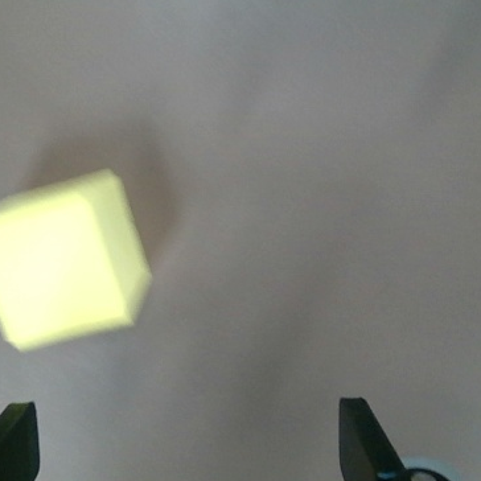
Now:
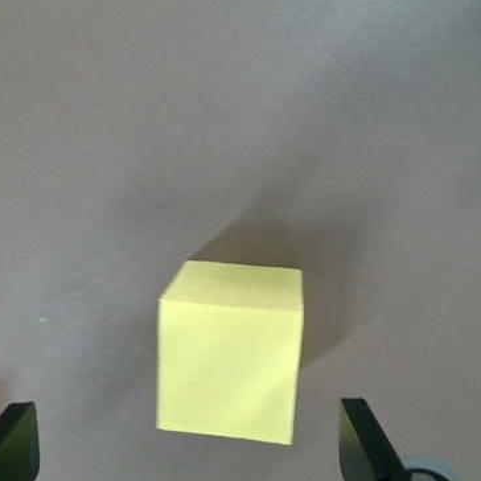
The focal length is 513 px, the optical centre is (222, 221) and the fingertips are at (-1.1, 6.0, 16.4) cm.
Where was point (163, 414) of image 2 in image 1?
[7, 331]
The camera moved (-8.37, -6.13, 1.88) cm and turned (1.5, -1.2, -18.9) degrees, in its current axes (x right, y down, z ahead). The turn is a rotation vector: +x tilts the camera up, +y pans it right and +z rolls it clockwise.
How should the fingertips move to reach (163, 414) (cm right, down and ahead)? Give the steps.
Same point in image 1: (7, 331)
Lens distortion: small
Without the rotation = (7, 331) rotated by (-1.5, 1.2, 18.9) degrees = (-7, 270)
Disparity in x = -7 - 163 = -170 px
Pixels from centre = -7 - 222 = -229 px
Depth = (focal length * move right - pixels from centre * move ahead) / disparity = (513 * (-8.37) - (-229) * 1.88) / (-170) = (-4293.81 - (-430.52)) / (-170) = -3863.29 / (-170) = 22.7 cm
Right of the camera = (x - centre x) * depth / focal length = (163 - 222) * 22.7 / 513 = -2.6 cm
Down from the camera = (y - centre y) * depth / focal length = (414 - 221) * 22.7 / 513 = 8.5 cm
Offset = (right, down, depth) - fingertips = (-2.6, 8.5, 22.7) - (-1.1, 6.0, 16.4) = (-1.5, 2.5, 6.3) cm
Between the fingers? no
